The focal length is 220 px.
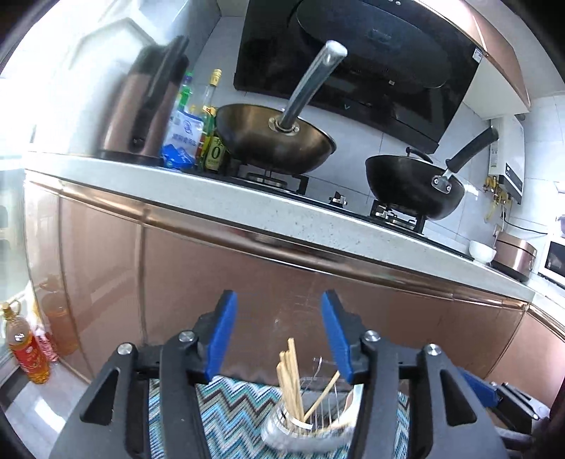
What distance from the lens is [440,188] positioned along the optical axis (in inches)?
15.60

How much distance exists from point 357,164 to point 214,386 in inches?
34.33

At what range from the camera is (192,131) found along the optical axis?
494mm

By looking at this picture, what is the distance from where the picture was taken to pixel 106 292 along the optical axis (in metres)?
0.31

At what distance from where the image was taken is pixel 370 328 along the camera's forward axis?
0.32 metres

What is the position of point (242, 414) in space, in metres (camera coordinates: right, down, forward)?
(-0.063, 0.294, 0.268)

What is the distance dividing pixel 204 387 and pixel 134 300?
0.20 meters

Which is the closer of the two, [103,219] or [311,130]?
[103,219]

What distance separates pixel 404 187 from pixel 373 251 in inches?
11.83

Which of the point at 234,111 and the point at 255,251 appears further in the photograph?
the point at 234,111

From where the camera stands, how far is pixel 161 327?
32.5cm

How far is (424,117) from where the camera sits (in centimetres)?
63.1

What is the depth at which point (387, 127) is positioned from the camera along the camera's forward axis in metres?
0.73

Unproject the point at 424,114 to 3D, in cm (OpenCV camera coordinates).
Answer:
(58.1, -49.2, 62.0)

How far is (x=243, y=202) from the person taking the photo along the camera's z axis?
0.27 m

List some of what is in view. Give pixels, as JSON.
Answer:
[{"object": "oil bottle", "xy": [27, 353]}]

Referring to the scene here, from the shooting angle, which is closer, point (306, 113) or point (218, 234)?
point (218, 234)

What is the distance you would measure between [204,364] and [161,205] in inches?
10.44
